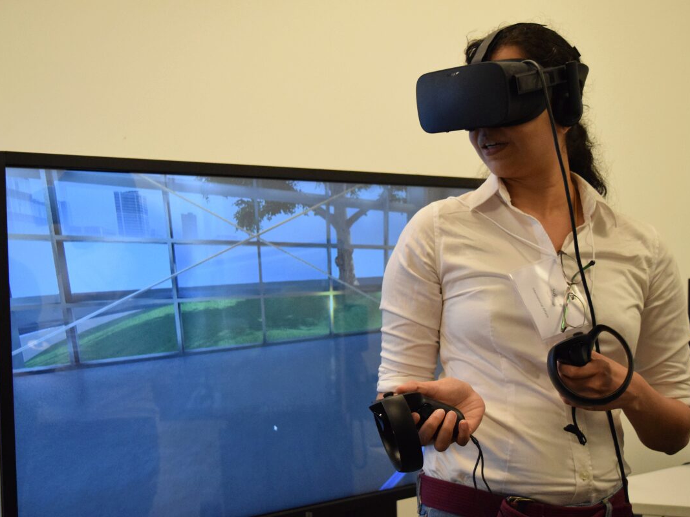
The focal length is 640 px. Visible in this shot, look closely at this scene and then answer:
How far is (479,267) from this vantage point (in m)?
0.91

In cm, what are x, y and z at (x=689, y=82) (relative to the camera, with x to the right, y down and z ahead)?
(130, -67, 240)

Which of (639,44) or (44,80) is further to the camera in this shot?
(639,44)

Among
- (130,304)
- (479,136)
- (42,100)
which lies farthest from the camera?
(42,100)

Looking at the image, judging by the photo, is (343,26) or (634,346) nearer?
(634,346)

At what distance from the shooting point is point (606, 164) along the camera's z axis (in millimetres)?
2340

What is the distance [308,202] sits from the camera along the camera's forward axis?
5.02ft

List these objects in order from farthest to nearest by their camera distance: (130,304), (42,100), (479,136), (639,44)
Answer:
1. (639,44)
2. (42,100)
3. (130,304)
4. (479,136)

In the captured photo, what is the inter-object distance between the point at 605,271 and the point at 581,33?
67.8 inches

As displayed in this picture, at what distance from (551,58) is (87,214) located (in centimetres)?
94

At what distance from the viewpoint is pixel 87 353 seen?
1.33 meters

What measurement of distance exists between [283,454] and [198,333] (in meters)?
0.35

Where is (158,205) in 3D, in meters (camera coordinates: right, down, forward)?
(-0.40, -0.12, 1.38)

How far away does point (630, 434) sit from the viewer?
2.40m

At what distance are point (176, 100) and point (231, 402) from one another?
3.17ft

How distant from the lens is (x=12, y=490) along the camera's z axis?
121 cm

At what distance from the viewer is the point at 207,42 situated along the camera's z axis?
1945 millimetres

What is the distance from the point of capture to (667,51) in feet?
7.82

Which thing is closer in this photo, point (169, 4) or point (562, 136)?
point (562, 136)

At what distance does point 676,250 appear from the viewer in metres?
2.42

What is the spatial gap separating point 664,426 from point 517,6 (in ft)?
5.81

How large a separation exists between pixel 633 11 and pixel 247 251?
1.82 metres

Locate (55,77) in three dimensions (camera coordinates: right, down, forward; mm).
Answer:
(-834, -520, 1839)
